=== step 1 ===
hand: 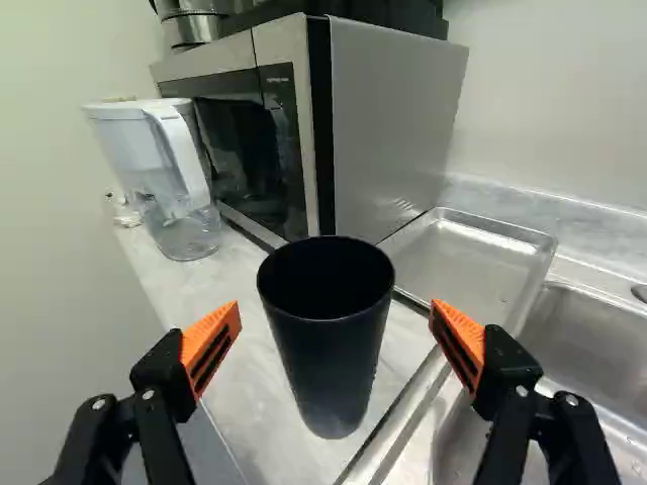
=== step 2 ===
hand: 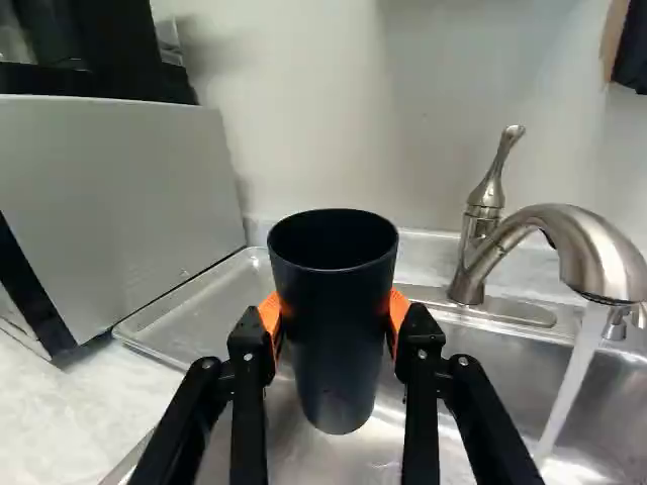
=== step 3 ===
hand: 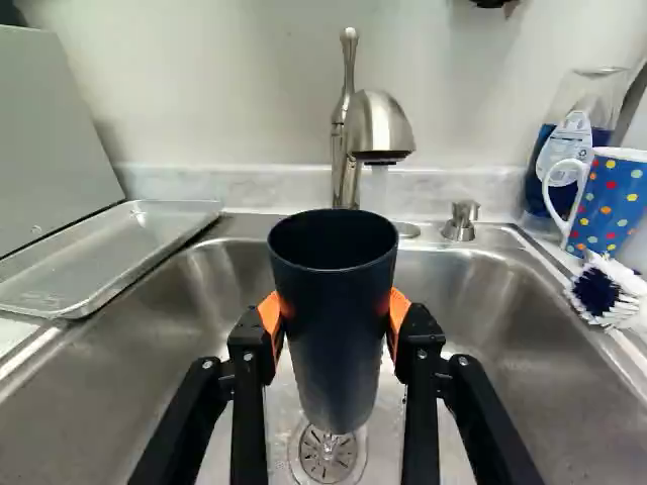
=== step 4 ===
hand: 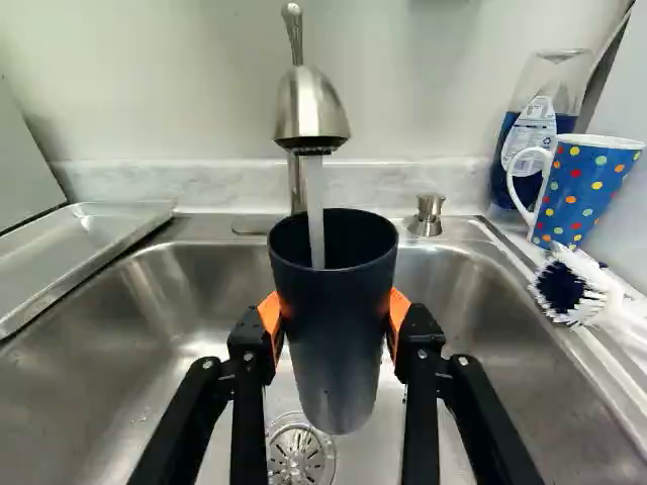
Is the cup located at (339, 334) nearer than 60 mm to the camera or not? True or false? false
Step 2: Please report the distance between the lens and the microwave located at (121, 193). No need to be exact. Its depth is about 330 mm.
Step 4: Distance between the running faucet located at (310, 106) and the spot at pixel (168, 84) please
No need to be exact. 415 mm
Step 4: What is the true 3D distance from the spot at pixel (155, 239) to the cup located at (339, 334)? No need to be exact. Straight line: 398 mm.
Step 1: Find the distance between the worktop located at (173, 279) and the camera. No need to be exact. Around 421 mm.
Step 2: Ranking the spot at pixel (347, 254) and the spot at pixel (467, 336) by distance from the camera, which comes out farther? The spot at pixel (467, 336) is further away.
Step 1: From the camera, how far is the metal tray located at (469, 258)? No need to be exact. 448 mm.
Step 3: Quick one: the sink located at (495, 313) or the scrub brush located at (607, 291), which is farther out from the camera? The sink is further away.
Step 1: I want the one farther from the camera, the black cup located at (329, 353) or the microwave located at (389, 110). The microwave, it's more distant.
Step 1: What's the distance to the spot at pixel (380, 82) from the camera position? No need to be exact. Looks like 284 mm.
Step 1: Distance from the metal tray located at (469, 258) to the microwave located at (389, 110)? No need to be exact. About 298 mm.
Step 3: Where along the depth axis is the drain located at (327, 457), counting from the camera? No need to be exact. The drain located at (327, 457) sits about 336 mm away.
